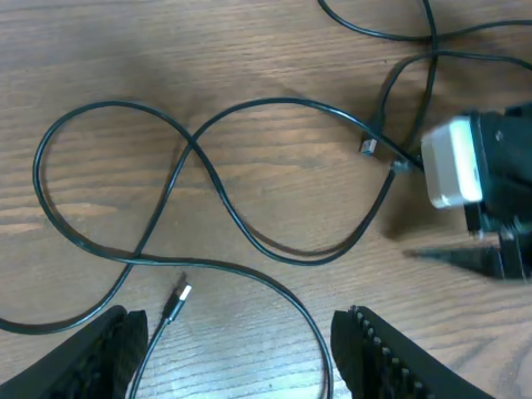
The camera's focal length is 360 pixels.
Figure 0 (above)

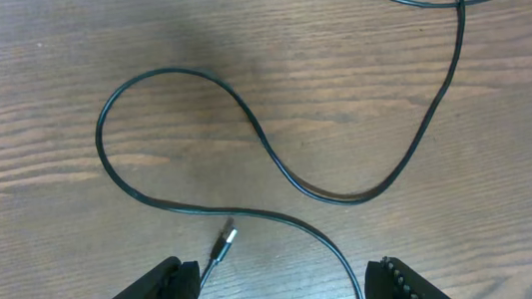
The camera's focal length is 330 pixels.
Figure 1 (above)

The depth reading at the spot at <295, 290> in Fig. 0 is 302 mm.
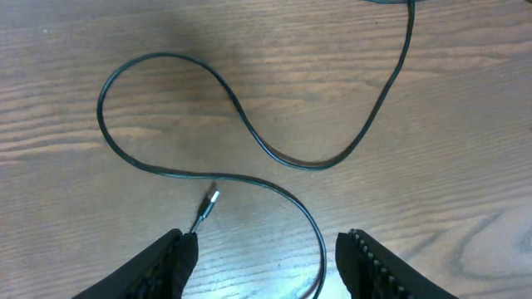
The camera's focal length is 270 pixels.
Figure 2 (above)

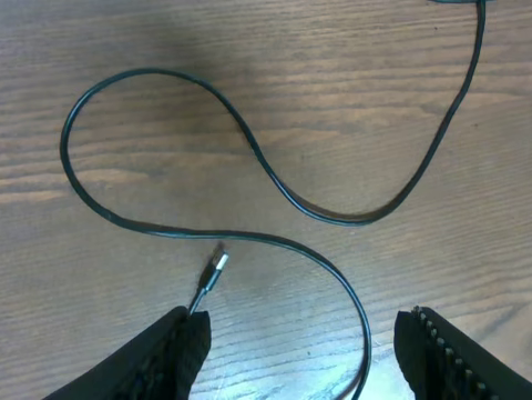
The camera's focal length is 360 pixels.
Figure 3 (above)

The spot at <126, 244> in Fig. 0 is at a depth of 287 mm.
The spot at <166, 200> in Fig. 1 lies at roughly 293 mm from the camera.
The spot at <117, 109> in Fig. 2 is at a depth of 285 mm.
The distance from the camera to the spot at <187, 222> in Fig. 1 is 290 mm.
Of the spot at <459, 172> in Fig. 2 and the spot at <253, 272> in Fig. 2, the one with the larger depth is the spot at <459, 172> in Fig. 2.
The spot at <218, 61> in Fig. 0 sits 333 mm from the camera.
